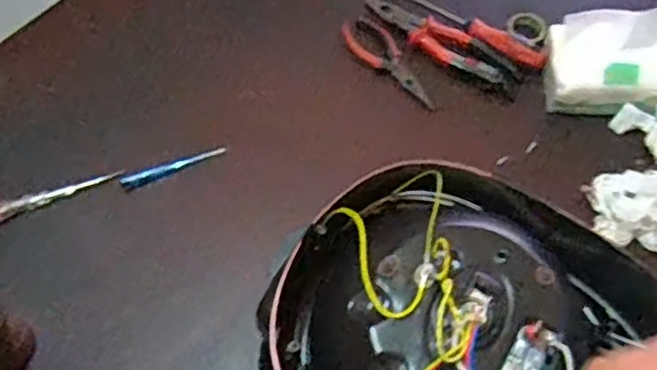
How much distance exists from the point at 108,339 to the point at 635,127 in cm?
61.8

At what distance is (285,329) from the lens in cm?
57.4

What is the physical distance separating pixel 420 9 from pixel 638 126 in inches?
11.61

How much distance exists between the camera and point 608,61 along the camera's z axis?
2.420 ft

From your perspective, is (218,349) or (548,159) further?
(548,159)

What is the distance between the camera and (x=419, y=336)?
47.0 cm

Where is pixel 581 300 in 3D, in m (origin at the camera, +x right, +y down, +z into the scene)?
(0.229, 0.104, 0.591)

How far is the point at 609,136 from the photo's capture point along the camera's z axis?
2.502 ft

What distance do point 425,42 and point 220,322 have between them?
403mm

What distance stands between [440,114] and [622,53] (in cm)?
21.1

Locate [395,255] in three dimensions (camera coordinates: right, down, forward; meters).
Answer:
(0.050, 0.052, 0.490)

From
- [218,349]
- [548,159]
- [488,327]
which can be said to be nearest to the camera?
[488,327]

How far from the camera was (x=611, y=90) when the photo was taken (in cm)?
74.6

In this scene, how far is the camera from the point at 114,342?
68.2 centimetres

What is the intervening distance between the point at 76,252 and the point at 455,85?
0.46 meters

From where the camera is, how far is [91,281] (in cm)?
71.2

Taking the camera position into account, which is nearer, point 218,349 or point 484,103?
point 218,349

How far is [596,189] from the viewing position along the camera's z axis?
71.9 cm

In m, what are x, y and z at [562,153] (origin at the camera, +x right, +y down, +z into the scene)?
(0.266, -0.035, 0.752)

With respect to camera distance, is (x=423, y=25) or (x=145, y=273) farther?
(x=423, y=25)

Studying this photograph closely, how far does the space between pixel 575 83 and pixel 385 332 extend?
41.8cm

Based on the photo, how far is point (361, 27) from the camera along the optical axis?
32.97 inches

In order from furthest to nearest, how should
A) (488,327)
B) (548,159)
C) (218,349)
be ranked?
(548,159) > (218,349) > (488,327)
